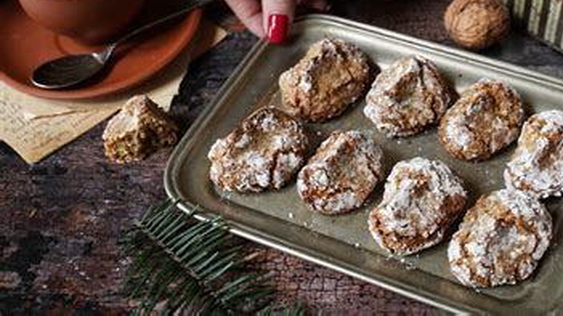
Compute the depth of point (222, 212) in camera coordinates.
~66.0 cm.

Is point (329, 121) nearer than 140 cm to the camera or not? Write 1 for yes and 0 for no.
1

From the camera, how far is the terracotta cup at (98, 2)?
~71.4 cm.

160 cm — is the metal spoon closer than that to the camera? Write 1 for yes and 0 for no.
1

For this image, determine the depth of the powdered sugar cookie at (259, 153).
~66.6 cm.

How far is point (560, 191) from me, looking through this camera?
~65.7 cm.

